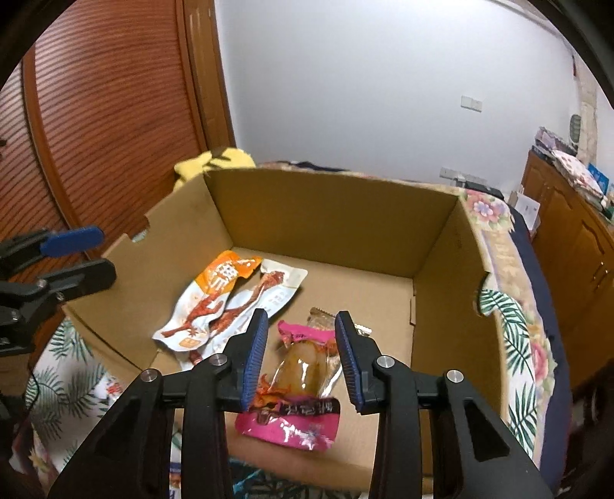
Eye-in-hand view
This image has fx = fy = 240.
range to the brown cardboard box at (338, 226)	10.3 in
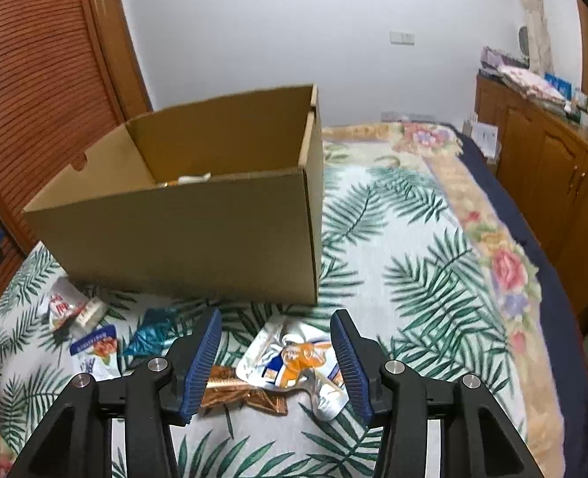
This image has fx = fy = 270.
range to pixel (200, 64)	63.3 in
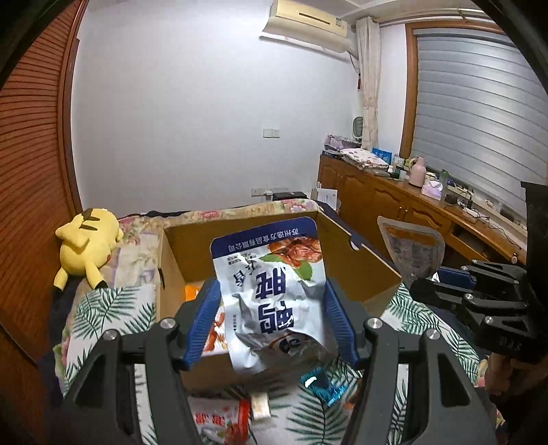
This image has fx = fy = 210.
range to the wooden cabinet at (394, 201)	54.8 in
